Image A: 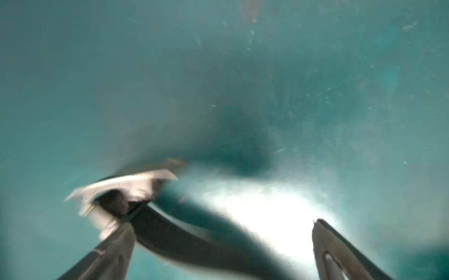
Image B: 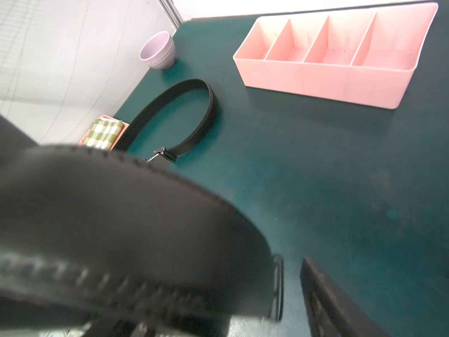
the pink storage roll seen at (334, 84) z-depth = 0.312 metres
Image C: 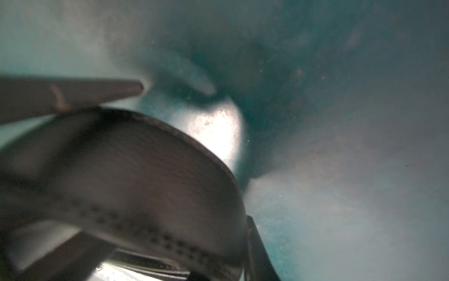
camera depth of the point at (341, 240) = 0.126 metres
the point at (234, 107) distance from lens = 0.097 metres
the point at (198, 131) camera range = 0.110 metres
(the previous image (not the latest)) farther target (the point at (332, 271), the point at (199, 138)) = the point at (199, 138)
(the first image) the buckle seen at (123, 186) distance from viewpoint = 0.138 metres
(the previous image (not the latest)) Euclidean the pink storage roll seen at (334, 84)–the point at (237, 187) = 0.230 metres
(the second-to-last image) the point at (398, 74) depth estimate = 0.253 metres
